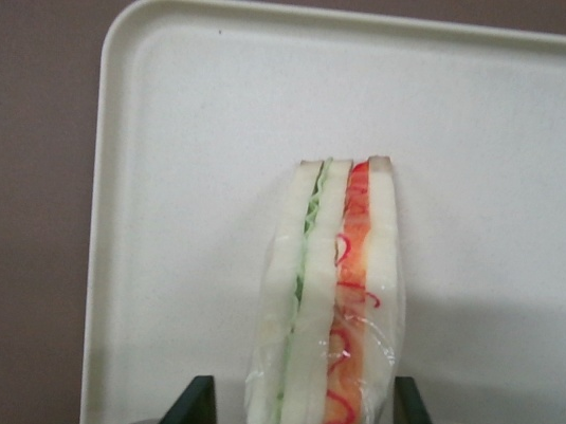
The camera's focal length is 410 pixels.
Prompt: From the wrist camera view, how far is the sandwich from the fingertips? No need to be exact. Don't use digits.
Response: Forty-two millimetres

Prompt: Tell me whether the jaws would still fall short of the tray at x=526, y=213 once pushed 100 millimetres along their axis.
Response: No

Prompt: Does the tray lie left or right of the jaws?
Response: Right

